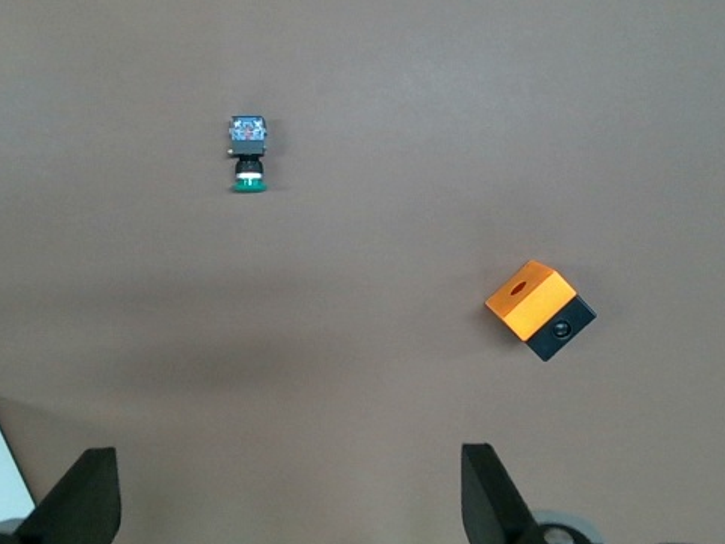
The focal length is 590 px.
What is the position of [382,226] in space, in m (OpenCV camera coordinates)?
(0.021, -0.051, 0.648)

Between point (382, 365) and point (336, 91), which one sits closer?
point (336, 91)

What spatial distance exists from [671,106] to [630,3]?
4.64 inches

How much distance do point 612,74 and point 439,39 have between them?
190 millimetres

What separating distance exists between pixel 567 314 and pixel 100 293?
505 millimetres

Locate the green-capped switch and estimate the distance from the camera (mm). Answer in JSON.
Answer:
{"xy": [247, 151], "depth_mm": 602}

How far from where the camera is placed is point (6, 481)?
0.646 m

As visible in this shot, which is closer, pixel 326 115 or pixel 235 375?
pixel 326 115

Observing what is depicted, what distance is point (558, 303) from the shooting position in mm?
596

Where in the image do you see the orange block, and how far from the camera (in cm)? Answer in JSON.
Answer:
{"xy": [528, 299], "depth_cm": 59.4}

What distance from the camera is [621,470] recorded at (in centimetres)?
71.3

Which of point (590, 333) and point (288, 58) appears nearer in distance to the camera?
point (288, 58)

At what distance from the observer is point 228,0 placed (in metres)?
0.596

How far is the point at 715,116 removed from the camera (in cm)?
64.2

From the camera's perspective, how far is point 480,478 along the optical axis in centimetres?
13.5

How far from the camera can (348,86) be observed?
0.619 metres

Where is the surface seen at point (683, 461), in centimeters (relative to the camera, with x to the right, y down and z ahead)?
(37.6, 22.2, 71.4)

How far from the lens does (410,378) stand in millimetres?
681

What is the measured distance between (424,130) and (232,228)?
0.236 m
